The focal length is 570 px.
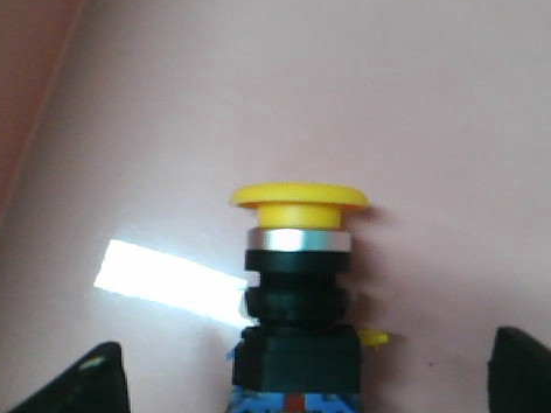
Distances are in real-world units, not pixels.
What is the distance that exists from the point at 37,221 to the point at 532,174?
155mm

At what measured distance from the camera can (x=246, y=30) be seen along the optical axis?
191mm

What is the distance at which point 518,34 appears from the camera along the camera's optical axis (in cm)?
18.8

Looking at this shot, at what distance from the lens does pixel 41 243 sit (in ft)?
0.589

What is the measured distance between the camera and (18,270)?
0.178 meters

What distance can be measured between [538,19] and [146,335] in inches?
6.36

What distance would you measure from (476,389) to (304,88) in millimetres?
107

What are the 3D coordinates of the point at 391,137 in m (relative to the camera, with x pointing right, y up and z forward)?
(0.037, 0.022, 0.183)

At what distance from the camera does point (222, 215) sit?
7.08 inches

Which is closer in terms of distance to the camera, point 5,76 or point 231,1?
point 5,76

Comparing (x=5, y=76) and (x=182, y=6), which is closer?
(x=5, y=76)

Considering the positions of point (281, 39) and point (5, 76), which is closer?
point (5, 76)

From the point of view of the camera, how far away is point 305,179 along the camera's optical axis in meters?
0.181

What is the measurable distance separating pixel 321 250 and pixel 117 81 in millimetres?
93

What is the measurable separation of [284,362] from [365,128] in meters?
0.082

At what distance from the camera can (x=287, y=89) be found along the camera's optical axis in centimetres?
18.7

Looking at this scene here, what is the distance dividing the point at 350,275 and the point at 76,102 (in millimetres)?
103

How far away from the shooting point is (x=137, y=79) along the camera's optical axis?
0.620 feet

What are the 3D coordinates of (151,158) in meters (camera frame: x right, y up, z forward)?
(-0.039, 0.015, 0.184)

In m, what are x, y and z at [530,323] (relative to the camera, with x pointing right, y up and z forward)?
(0.077, -0.036, 0.171)

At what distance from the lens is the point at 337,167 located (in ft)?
0.595
